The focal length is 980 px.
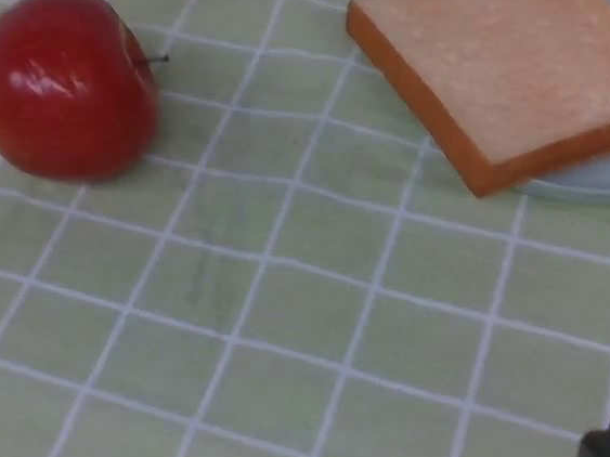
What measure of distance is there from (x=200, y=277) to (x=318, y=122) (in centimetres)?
9.9

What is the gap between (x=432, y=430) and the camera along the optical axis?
366mm

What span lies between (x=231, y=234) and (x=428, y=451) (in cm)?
13.1

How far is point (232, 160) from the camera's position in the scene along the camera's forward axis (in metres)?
0.46

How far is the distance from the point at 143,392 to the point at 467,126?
0.551 ft

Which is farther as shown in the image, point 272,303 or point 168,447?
point 272,303

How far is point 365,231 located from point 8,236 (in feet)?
0.53

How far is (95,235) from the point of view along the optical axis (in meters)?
0.44

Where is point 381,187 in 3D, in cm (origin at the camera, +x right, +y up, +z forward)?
(3.4, 1.8, 43.8)

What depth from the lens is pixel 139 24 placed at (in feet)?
1.71

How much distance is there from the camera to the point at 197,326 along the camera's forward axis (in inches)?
15.87

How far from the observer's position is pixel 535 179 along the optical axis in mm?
412

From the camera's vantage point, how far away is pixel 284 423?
14.66 inches

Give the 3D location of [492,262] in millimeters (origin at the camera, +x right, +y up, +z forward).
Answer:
(77, -14, 410)

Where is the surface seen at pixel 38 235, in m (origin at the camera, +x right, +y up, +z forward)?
(-0.120, -0.003, 0.439)

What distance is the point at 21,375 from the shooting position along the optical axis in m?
0.40

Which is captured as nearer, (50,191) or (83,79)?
(83,79)

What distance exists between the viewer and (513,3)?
0.45 metres

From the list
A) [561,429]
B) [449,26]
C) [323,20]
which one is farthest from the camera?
[323,20]

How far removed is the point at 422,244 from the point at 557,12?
121mm

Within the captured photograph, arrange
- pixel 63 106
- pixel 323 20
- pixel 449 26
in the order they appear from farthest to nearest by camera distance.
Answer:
pixel 323 20, pixel 449 26, pixel 63 106

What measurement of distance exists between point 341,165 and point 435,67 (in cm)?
6.0

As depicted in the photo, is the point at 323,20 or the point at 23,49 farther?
the point at 323,20
